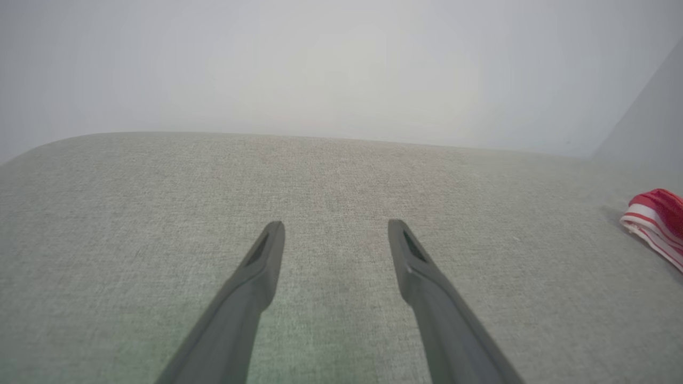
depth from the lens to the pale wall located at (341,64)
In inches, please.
16.8
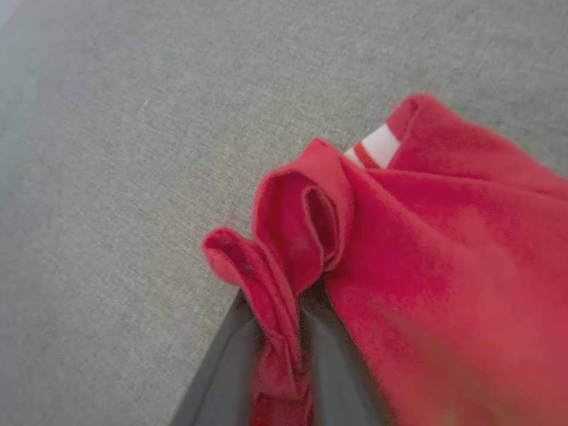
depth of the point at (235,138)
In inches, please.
4.9
